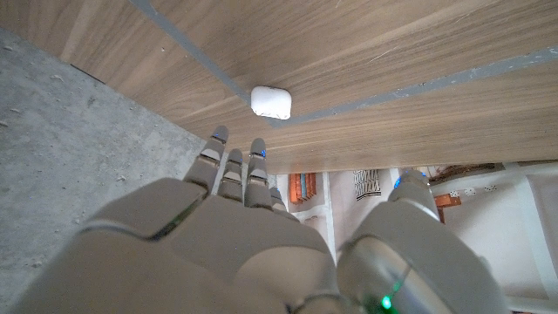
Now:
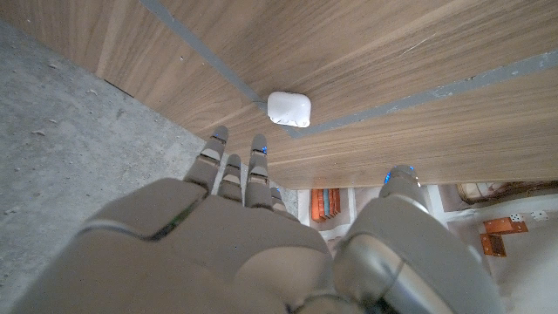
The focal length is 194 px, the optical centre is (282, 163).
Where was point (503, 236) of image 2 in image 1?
[444, 209]
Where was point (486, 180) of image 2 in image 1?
[435, 164]
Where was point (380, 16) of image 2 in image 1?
[352, 29]
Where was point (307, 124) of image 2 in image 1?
[288, 116]
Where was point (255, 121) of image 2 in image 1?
[238, 112]
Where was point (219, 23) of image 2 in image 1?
[205, 20]
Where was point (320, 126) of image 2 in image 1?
[299, 118]
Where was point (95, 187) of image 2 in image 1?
[71, 179]
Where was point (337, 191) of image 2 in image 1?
[313, 175]
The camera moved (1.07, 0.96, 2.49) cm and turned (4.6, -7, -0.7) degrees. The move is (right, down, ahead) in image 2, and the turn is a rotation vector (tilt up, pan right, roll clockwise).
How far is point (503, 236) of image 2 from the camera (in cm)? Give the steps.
Same point in image 1: (444, 209)
Lens distortion: small, but non-square pixels can throw off triangulation
Depth by eye ≈ 32.1 cm
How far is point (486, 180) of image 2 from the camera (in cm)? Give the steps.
Same point in image 1: (435, 164)
Lens distortion: small
With the camera's turn undone = (435, 164) rotated by (-4.6, 7, 0.7) degrees = (478, 183)
Parallax in x = 478 − 486 = -8 px, too small to triangulate
Depth by eye ≈ 34.0 cm
